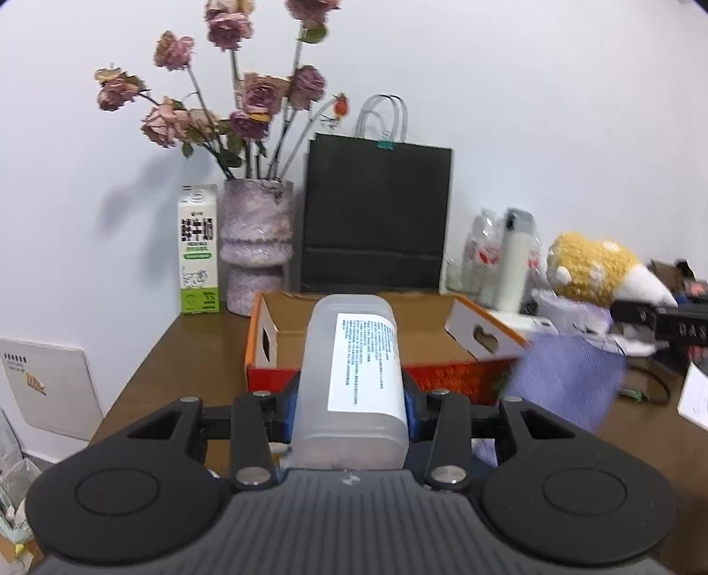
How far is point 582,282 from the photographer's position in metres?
0.218

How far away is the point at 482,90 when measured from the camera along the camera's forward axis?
24.76 inches

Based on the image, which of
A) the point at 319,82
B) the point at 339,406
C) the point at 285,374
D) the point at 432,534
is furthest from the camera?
the point at 319,82

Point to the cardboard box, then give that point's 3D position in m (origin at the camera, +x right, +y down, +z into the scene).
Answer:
(485, 339), at (0.193, 0.075, 0.459)

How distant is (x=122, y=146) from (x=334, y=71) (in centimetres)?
47.7

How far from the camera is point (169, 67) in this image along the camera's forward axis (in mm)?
373

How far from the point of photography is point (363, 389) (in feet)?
0.348

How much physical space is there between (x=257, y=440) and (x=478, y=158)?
74.8 centimetres

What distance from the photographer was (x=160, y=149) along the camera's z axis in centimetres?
56.4

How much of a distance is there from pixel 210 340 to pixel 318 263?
22.3 cm

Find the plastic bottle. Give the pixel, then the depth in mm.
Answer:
(353, 381), 109 mm

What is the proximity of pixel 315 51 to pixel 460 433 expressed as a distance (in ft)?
2.356

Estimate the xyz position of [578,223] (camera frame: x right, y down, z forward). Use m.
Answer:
(0.624, -0.182, 0.763)

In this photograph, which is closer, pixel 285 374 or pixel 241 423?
pixel 241 423

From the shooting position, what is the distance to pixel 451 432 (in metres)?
0.077

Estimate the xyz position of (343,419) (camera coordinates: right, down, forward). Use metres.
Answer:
(-0.003, 0.040, 0.096)

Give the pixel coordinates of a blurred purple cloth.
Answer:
(565, 386)

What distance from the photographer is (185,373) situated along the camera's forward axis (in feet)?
1.228

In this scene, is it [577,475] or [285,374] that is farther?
[285,374]

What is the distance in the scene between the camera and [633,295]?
194 mm
